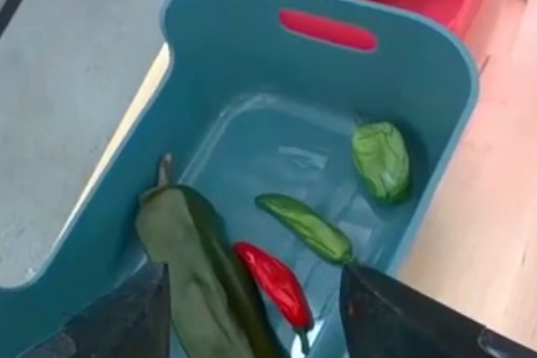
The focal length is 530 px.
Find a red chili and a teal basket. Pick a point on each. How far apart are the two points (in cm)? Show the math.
Red chili: at (274, 285), depth ≈ 24.5 cm
Teal basket: at (421, 55), depth ≈ 20.7 cm
Difference in the image plane ≈ 11.1 cm
Depth difference = 24.5 − 20.7 = 3.8 cm
Distance = √(difference in the image plane² + depth difference²) = √(11.1² + 3.8²) = 11.7 cm
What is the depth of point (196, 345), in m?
0.23
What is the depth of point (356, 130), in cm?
24.8
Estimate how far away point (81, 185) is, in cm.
133.9
